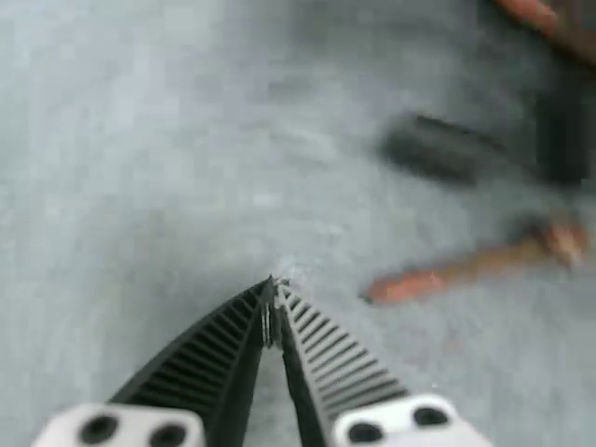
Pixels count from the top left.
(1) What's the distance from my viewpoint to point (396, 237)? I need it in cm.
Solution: The camera is 16.1 cm from point (396, 237).
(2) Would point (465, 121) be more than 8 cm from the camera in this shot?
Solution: yes
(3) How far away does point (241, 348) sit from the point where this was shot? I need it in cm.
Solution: Roughly 9.9 cm.
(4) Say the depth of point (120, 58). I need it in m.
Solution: 0.205 m or so.
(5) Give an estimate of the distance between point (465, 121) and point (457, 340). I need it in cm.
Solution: I get 8.0 cm.
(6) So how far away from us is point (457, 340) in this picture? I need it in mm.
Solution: 156 mm from the camera.
